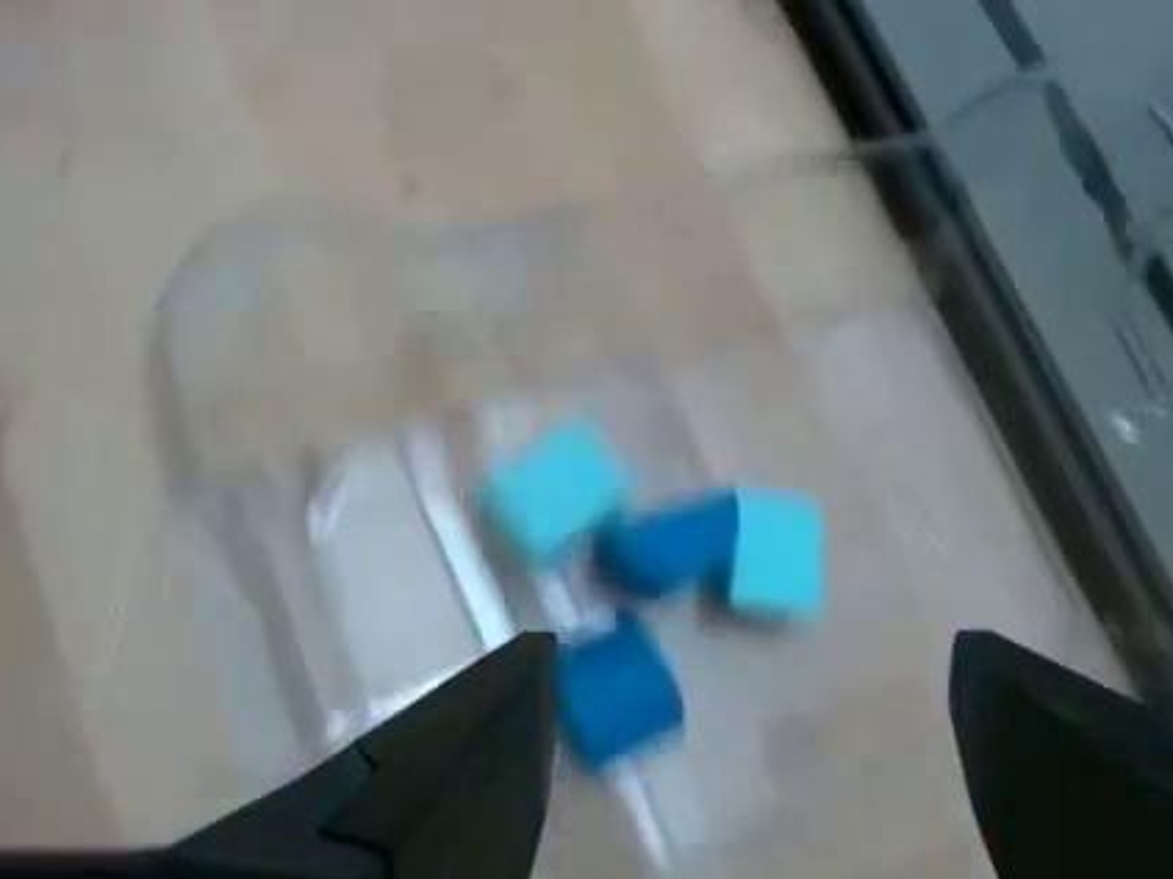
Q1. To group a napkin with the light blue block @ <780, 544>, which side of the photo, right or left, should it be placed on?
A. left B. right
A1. B. right

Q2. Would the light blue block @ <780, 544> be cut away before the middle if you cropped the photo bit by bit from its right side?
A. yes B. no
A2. A. yes

